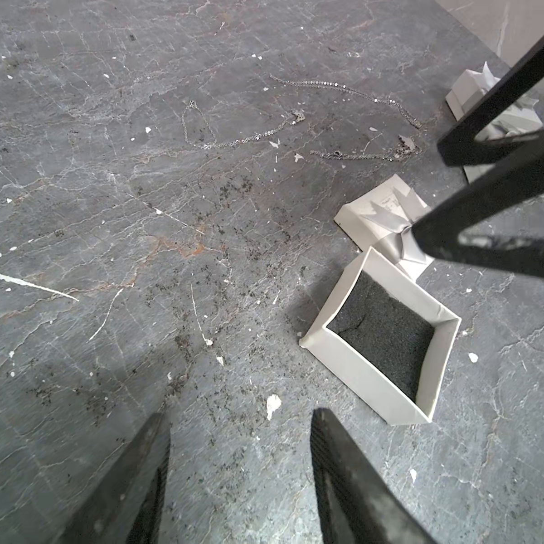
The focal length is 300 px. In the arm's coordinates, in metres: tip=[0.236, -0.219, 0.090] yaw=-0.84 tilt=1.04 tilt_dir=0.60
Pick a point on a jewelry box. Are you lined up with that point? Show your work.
Jewelry box: pixel (362, 372)
Where the gripper would land, going straight down: (208, 444)
Error right in the picture ≈ 0.083 m
Error up in the picture ≈ 0.032 m
Picture right, in the arm's axes = (cos(yaw), sin(yaw)) = (cos(-0.84), sin(-0.84)) = (0.667, -0.745)
Picture up, in the arm's axes = (-sin(yaw), cos(yaw)) = (0.745, 0.667)
Move = error right × picture right + error up × picture up = 0.083 × (0.667, -0.745) + 0.032 × (0.745, 0.667) = (0.079, -0.040) m
Target = tip + move = (0.236, -0.219) + (0.079, -0.040) = (0.315, -0.259) m
Distance to move = √(0.079² + (-0.040)²) = 0.089 m
Lined up (within 0.02 m)? 0.089 ≥ 0.02, so no
